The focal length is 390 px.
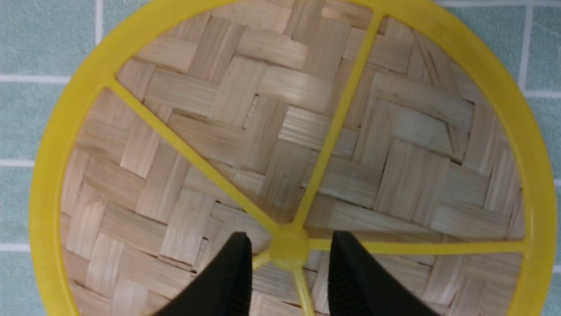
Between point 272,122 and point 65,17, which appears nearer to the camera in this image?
point 272,122

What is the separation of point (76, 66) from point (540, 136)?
0.642 feet

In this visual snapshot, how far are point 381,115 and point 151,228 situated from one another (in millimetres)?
97

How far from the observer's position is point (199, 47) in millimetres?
155

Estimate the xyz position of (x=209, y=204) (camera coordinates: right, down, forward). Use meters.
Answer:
(-0.027, 0.015, 0.147)

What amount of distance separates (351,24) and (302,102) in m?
0.04

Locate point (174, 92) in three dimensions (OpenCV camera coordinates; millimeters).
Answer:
(-42, -27, 153)

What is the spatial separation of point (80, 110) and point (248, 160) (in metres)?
0.07

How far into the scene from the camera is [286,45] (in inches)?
5.99

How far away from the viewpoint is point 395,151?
0.15 meters

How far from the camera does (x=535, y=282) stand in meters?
0.16

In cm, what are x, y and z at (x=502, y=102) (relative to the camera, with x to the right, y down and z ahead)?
(8.7, -2.4, 15.7)

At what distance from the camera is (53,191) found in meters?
0.16

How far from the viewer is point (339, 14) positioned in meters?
0.15

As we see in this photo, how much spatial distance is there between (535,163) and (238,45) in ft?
0.41

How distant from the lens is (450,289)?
15.2 centimetres

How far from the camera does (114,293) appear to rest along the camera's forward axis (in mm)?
156

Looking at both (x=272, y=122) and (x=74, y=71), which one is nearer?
(x=272, y=122)

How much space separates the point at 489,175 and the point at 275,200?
84 millimetres

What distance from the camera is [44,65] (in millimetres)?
174
